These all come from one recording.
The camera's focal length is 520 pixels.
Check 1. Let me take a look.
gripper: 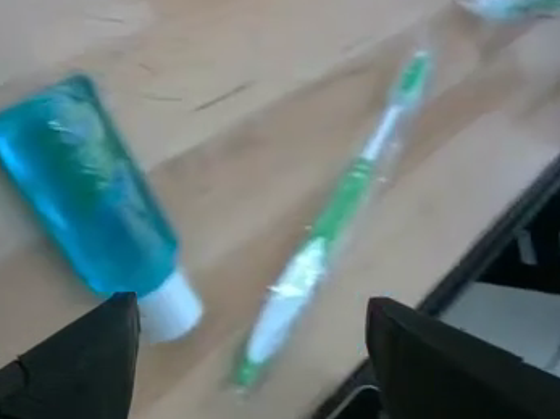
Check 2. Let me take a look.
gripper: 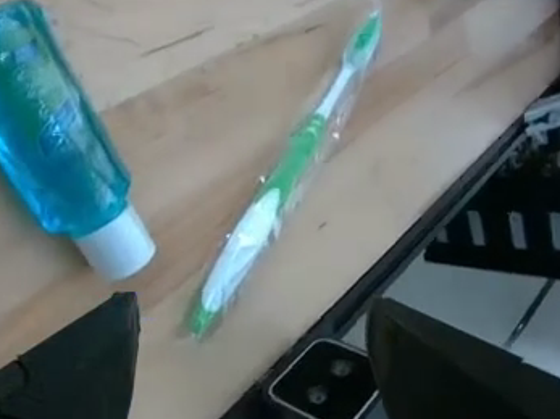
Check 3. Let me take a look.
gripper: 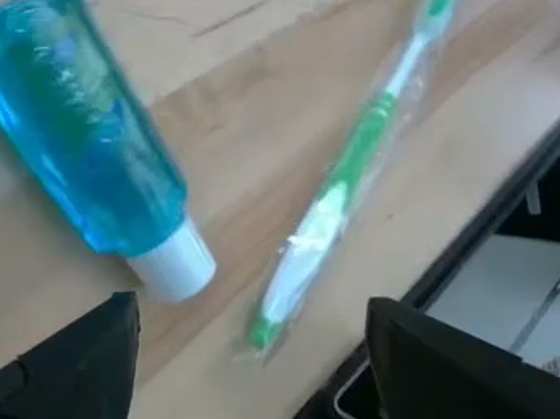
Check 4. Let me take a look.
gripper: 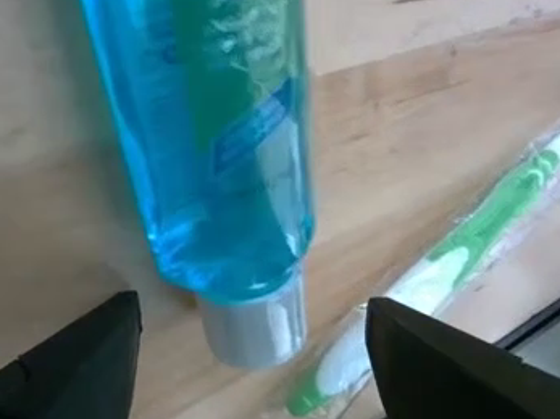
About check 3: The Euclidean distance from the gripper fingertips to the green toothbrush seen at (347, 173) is 11.4 cm.
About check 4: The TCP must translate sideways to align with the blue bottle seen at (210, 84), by 0.9 cm left.
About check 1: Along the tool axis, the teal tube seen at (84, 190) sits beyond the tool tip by 5.3 cm.
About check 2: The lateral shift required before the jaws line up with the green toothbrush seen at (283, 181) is 2.4 cm right.
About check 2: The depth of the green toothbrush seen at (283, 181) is 23.2 cm.
